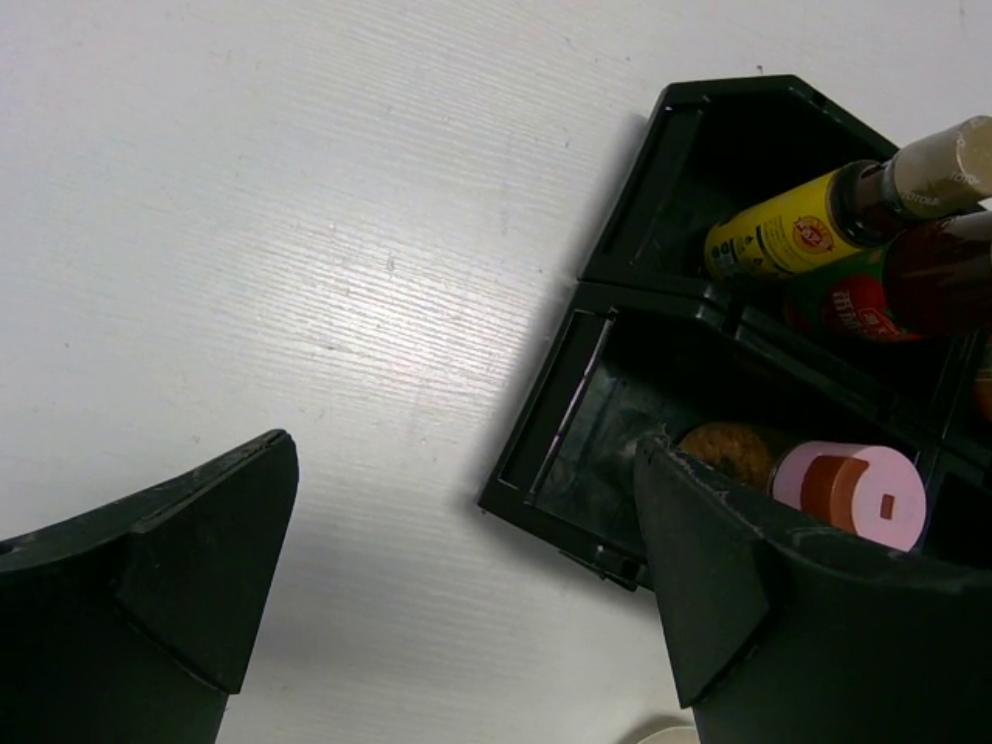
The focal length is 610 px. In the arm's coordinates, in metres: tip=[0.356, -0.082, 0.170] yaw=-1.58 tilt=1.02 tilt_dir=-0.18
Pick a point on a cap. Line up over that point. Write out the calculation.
Cap: pixel (941, 174)
Where the gripper would land: (387, 446)
Offset right in the image ≈ 0.169 m
Offset up in the image ≈ 0.094 m
Image right, in the arm's axes = (cos(yaw), sin(yaw)) = (cos(-1.58), sin(-1.58)) = (-0.009, -1.000)
Image up, in the arm's axes = (-sin(yaw), cos(yaw)) = (1.000, -0.009)
Move = offset right × image right + offset up × image up = 0.169 × (-0.009, -1.000) + 0.094 × (1.000, -0.009) = (0.092, -0.170) m
New position = tip + move = (0.356, -0.082) + (0.092, -0.170) = (0.448, -0.252) m
Distance to move = √(0.092² + (-0.170)²) = 0.193 m
Lined up to begin with (within 0.02 m)? 0.193 ≥ 0.02, so no
